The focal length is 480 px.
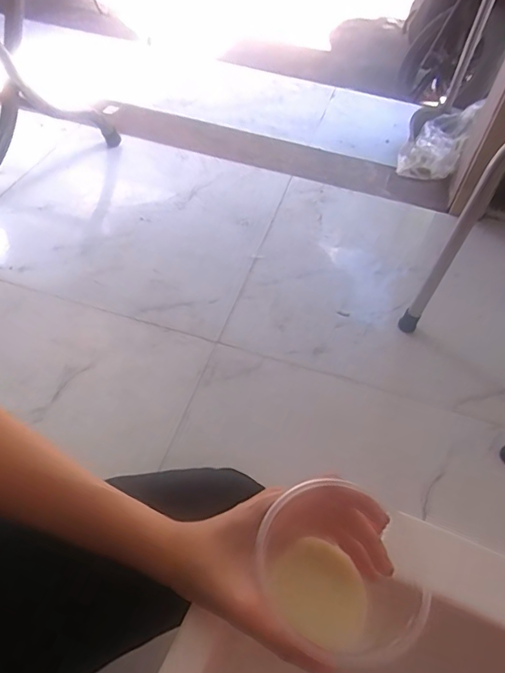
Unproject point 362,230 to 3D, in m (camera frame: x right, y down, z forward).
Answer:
(0.248, -0.237, 1.089)

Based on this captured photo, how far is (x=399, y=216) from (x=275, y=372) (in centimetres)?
53.5

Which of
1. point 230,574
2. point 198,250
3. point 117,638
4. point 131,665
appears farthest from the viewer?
point 198,250

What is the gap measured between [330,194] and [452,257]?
0.35 metres

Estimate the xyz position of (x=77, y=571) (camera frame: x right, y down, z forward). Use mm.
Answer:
(-149, 201, 414)

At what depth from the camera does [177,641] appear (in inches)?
11.84

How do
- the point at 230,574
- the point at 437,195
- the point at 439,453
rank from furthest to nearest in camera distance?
the point at 437,195 > the point at 439,453 > the point at 230,574

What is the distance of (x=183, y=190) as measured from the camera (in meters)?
1.14

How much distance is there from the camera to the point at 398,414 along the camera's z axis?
2.520 ft

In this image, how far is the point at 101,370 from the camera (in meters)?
0.80

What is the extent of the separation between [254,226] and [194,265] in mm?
164

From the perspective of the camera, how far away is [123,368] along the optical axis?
80.7 centimetres

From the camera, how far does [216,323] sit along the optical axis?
873mm

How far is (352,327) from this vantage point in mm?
886

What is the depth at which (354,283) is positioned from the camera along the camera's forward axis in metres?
0.97

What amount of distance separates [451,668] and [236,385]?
1.706 feet

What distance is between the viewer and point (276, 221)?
1.08 m

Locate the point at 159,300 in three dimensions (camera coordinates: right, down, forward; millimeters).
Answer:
(-174, -68, 904)

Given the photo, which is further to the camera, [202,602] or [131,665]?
[131,665]

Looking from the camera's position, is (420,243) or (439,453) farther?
(420,243)

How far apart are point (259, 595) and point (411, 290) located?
2.577ft

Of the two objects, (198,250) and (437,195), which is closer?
(198,250)

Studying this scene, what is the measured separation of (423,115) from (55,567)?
4.647ft
